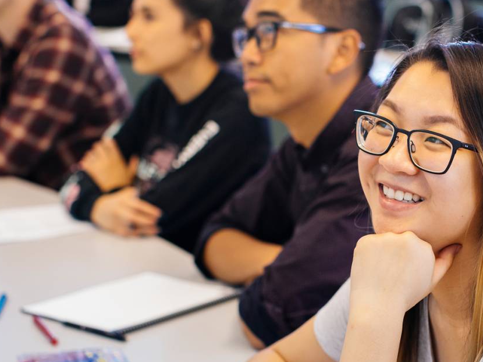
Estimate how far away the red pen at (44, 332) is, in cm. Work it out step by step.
Opposite edges: (32, 315), (57, 345)
Real size parallel to the image plane ~ 6.8 cm
Apparent size = sqrt((57 - 32)**2 + (345 - 315)**2) = 39 px
Focal length ~ 870 px
Depth = focal length * real size / apparent size = 870 * 6.8 / 39 = 151.7 cm
